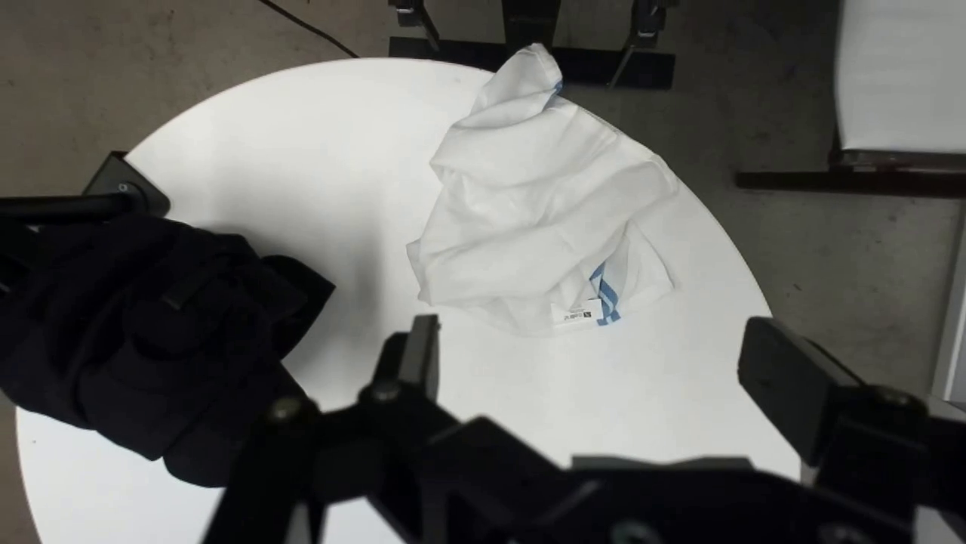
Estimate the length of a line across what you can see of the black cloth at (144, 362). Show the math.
True size ≈ 14.1 cm
Opposite edges: (110, 439), (204, 230)
Size in the image = √((204 − 110)² + (439 − 230)²) = 229 px
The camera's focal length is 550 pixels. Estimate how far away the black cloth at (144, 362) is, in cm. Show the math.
Distance from the camera = focal length × true size / size in the image = 550 × 14.1 / 229 = 33.9 cm
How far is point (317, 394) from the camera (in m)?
0.626
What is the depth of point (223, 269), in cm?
36.9
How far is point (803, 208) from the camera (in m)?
1.211
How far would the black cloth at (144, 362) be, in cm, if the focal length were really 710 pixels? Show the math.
Distance from the camera = focal length × true size / size in the image = 710 × 14.1 / 229 = 43.7 cm
